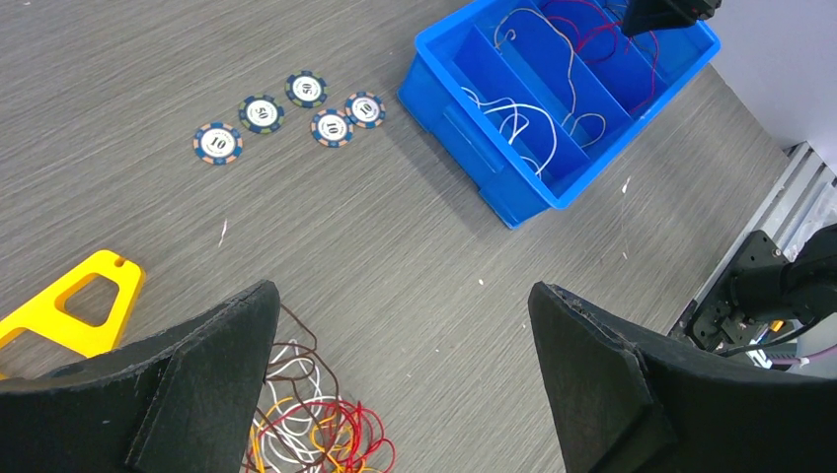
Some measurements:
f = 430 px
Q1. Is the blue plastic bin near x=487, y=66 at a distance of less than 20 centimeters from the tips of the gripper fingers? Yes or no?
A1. No

